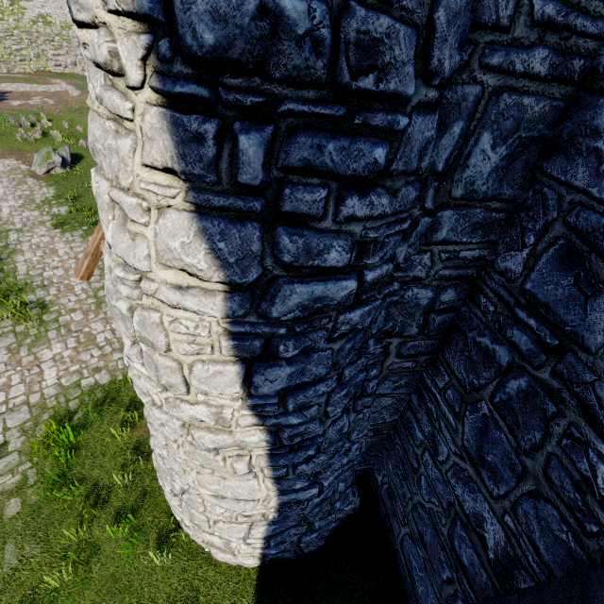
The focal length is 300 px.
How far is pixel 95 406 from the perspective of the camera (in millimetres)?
6957

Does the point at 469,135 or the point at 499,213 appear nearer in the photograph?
the point at 469,135

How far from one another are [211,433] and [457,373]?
2796 millimetres

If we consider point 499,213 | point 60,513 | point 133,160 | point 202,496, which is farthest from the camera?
point 60,513

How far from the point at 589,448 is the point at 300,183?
2.74 meters

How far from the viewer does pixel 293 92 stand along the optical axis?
5.22 feet

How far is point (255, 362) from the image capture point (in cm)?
267

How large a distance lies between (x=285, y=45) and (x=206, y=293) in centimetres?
153

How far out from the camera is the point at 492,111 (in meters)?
2.12

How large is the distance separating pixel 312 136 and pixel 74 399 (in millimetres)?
8225

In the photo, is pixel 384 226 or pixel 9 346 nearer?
pixel 384 226

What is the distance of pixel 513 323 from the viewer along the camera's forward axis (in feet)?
8.91

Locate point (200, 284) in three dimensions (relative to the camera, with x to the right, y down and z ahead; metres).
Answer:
(-0.75, -0.13, 2.22)

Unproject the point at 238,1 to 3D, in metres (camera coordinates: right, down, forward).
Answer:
(-0.28, -1.33, 1.34)

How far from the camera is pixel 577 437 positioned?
2.23 m

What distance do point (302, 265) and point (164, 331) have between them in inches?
48.7

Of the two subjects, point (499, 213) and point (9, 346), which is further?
point (9, 346)

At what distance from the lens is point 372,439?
530 cm

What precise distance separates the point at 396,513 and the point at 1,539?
21.8 feet

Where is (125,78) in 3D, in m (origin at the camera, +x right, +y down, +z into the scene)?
(-0.93, -1.18, 1.59)

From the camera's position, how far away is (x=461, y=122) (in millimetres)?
2125

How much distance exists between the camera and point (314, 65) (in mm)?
1509

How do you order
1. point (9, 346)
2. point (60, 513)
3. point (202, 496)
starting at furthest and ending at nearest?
point (9, 346)
point (60, 513)
point (202, 496)
